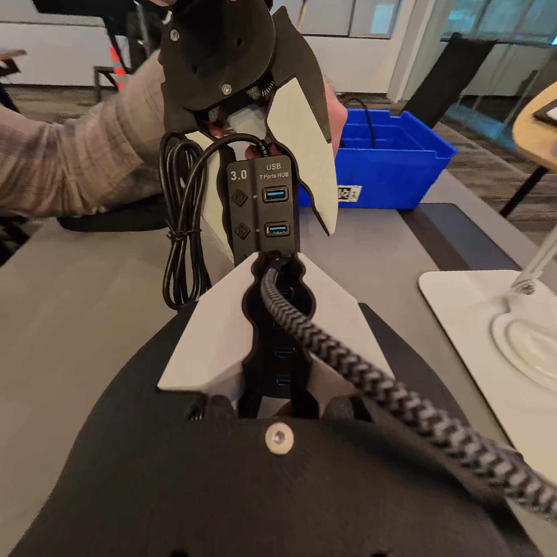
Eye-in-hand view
**Give me the range from the camera to the spot at (x=128, y=331). In centimeters, please.**
about 24.5 cm

**Give me the range from the camera to the spot at (x=430, y=237). In centimeters, please.**
about 36.9 cm

**In this picture, how far from the camera is the spot at (x=134, y=61)? In centimeters, please.**
about 157.2 cm

**The spot at (x=155, y=127) — depth? In centimeters, please.**
about 24.6 cm

